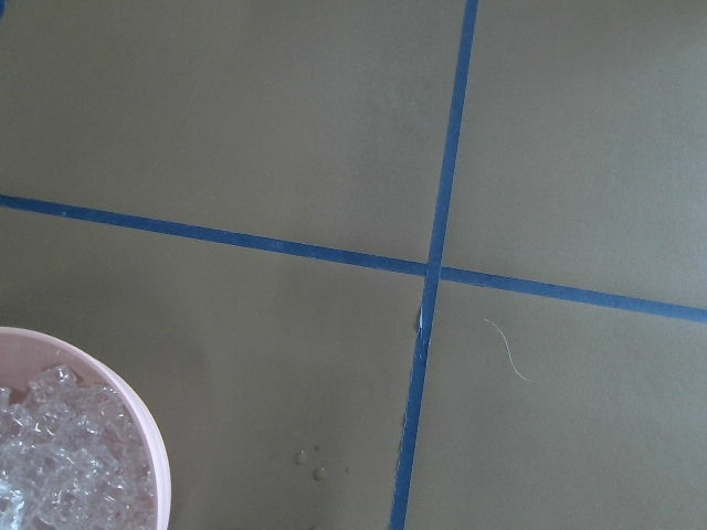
Using depth, how far is the spot at (391, 240) from the spot at (630, 379)? I need it in centimetres. Roughly is fine.

20

Camera-to-spot at (380, 485) range? I need it in centimetres. Roughly is fine.

35

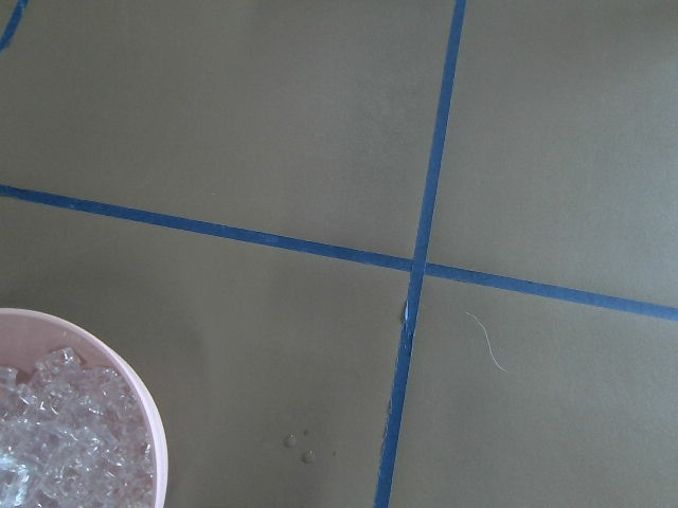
Using depth, how far is the spot at (653, 343) from the spot at (88, 357)? I need it in centimetres. Roughly is fine.

41

Camera-to-spot at (88, 357) range? I need it in centimetres. Roughly is fine.

33

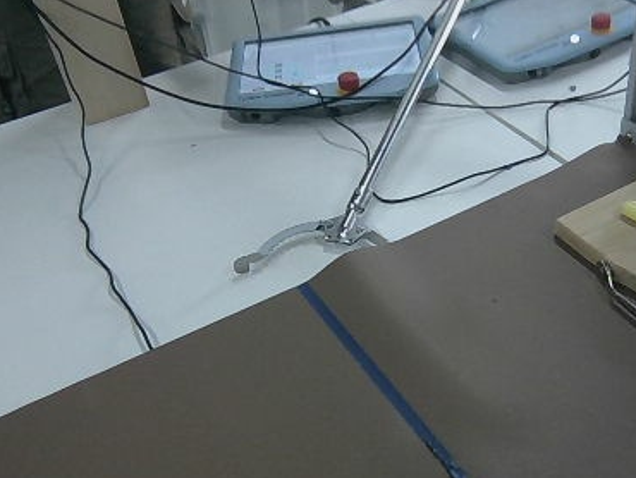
Using depth, how far is the spot at (358, 93) from the spot at (464, 19)? I need it in centimetres. Roughly is fine.

27

Camera-to-spot at (358, 93) range? I need it in centimetres. Roughly is fine.

109

